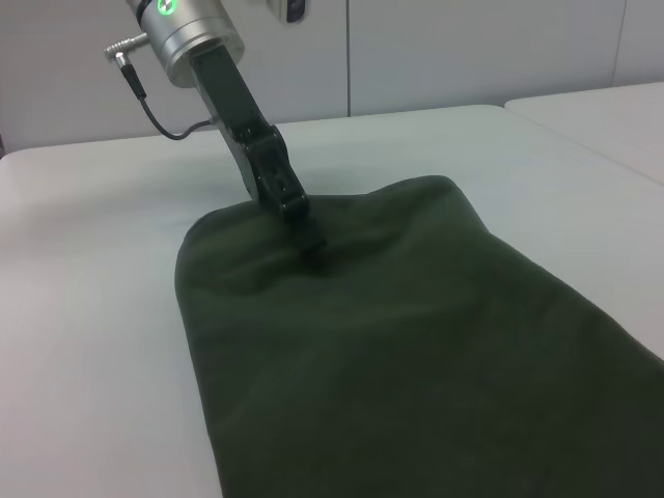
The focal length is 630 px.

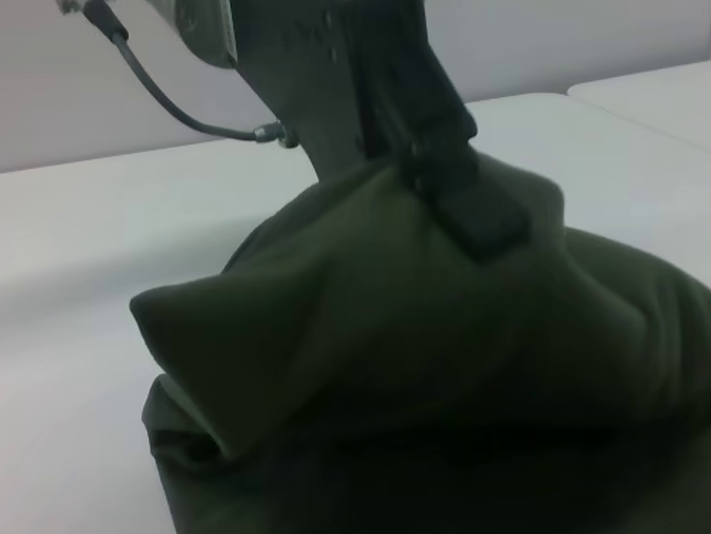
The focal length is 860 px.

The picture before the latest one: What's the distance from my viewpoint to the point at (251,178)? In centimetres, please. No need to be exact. 48 cm
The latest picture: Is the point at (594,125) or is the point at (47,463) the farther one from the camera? the point at (594,125)
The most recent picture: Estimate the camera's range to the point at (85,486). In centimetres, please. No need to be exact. 36 cm
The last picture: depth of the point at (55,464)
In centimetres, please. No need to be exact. 38 cm
